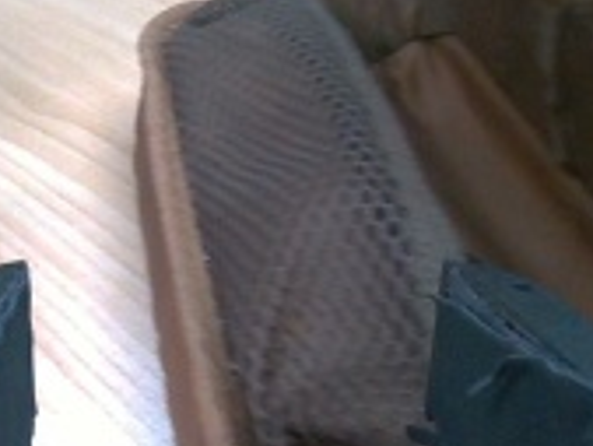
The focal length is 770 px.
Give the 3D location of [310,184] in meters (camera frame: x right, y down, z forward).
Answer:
(0.002, -0.008, 0.166)

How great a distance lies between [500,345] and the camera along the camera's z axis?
86 millimetres

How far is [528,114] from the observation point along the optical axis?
23.3 cm

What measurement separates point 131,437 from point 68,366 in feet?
0.097

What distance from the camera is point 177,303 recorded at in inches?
6.39

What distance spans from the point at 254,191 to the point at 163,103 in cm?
6.0

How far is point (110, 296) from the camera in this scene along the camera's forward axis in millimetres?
216

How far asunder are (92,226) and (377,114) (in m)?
0.108

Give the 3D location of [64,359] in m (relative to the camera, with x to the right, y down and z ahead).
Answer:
(-0.062, 0.037, 0.198)

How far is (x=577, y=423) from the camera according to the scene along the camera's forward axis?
7.5 centimetres

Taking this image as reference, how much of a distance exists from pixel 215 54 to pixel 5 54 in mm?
154

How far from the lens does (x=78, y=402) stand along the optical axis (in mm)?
187

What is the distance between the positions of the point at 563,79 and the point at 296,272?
0.094 metres

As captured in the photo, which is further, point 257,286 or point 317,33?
point 317,33

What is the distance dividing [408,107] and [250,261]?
5.30 inches

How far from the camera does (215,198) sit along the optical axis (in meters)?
0.182

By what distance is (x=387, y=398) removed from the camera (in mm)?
128

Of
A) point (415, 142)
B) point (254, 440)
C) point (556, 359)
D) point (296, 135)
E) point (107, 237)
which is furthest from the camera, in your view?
point (415, 142)

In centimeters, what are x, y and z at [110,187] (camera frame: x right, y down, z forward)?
(-6.3, -1.2, 25.4)

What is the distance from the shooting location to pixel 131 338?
20.4cm

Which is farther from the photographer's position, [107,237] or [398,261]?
[107,237]

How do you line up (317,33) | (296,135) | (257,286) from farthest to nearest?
(317,33) > (296,135) > (257,286)

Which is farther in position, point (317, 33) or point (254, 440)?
point (317, 33)
